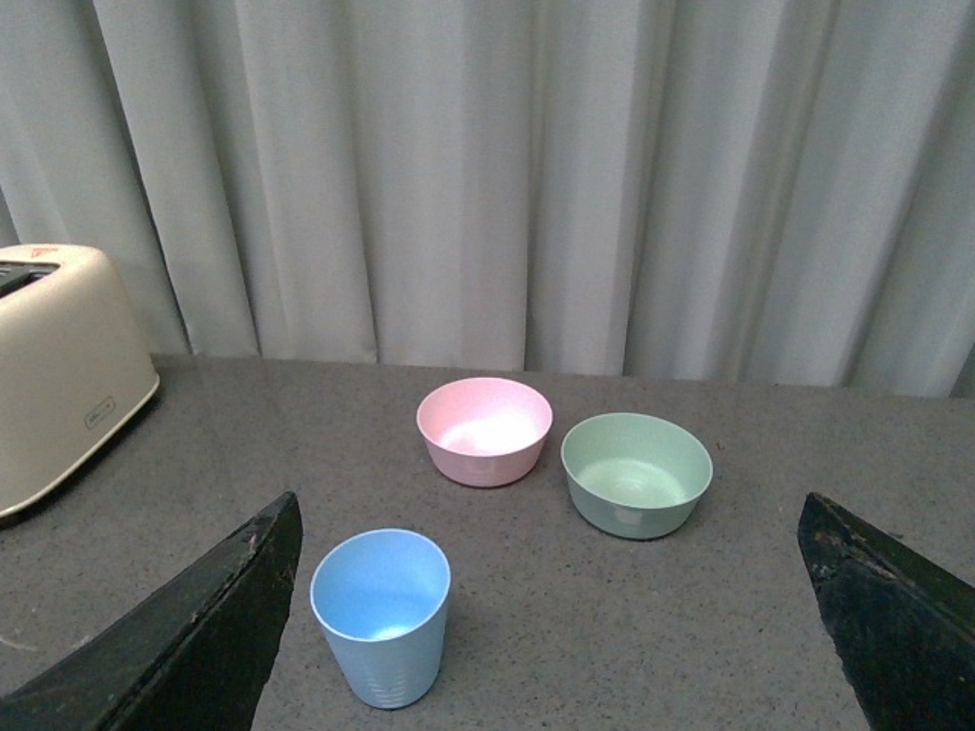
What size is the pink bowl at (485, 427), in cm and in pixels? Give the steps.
Physical size ≈ 11.1 cm
Edges: (422, 432), (546, 432)
Size in pixels = 546 - 422 = 124 px
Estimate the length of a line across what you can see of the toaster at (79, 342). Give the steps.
Physical size ≈ 19.9 cm
Edges: (79, 247), (79, 465)
Size in pixels = 465 - 247 = 218 px
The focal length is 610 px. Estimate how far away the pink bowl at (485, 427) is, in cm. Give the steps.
Depth = focal length · physical size / size in pixels = 610 · 11.1 / 124 = 54.6 cm
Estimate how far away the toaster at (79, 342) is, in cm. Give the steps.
Depth = focal length · physical size / size in pixels = 610 · 19.9 / 218 = 55.7 cm
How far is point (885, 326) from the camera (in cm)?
66.5
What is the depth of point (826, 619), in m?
0.092
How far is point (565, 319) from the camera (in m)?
0.670
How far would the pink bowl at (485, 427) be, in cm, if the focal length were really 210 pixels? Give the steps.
Depth = focal length · physical size / size in pixels = 210 · 11.1 / 124 = 18.8 cm
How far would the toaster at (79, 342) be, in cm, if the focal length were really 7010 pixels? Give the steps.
Depth = focal length · physical size / size in pixels = 7010 · 19.9 / 218 = 639.9 cm
